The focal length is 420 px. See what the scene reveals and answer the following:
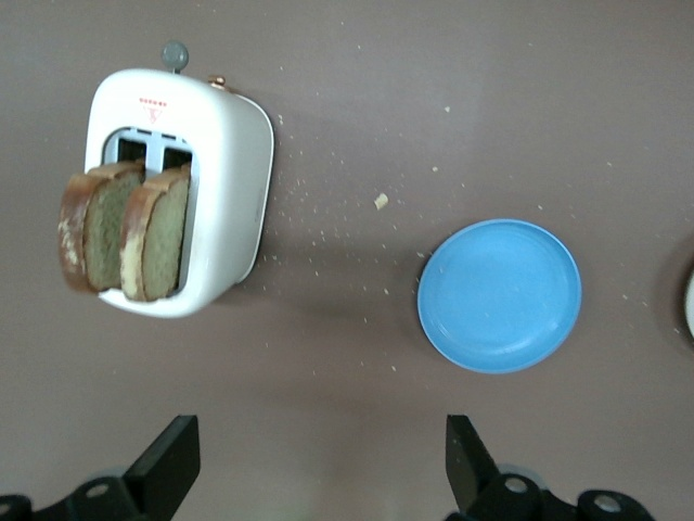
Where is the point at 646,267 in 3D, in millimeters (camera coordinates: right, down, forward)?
(371, 3, 521)

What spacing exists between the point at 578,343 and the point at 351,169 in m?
0.372

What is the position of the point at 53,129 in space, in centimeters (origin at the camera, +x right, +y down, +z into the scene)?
(-37.4, -17.0, 52.4)

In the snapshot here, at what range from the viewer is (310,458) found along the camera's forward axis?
2.023 ft

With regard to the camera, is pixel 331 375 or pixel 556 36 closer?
pixel 556 36

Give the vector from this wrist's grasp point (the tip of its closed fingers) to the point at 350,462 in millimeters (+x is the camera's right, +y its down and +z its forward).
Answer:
(11, 228, 450)

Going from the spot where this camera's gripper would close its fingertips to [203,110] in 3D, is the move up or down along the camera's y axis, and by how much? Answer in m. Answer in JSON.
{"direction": "up", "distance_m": 0.193}

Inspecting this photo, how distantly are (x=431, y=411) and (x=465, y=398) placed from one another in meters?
0.051

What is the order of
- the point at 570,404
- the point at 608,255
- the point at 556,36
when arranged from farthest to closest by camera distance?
the point at 570,404
the point at 608,255
the point at 556,36

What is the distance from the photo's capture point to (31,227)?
558mm

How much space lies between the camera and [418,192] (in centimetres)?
51.6

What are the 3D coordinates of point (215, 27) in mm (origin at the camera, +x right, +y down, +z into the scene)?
(-157, -276, 485)

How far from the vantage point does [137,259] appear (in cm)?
31.2

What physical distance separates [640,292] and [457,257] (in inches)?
9.39

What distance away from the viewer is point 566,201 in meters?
0.508

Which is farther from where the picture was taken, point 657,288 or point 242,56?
point 657,288

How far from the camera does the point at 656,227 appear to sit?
20.02 inches

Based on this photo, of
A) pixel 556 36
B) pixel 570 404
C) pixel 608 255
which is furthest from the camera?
pixel 570 404

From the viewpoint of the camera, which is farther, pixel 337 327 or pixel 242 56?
pixel 337 327

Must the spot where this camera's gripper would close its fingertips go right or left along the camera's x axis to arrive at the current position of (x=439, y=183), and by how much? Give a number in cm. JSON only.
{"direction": "right", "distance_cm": 11.9}

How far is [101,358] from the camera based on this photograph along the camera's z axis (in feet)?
1.962

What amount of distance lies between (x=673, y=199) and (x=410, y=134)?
32.6 centimetres

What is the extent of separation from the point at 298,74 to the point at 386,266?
255 mm

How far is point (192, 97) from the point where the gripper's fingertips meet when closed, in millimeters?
304

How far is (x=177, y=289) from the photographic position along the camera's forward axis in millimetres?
396

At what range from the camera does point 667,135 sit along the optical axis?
483 millimetres

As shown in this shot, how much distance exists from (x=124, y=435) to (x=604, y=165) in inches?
29.75
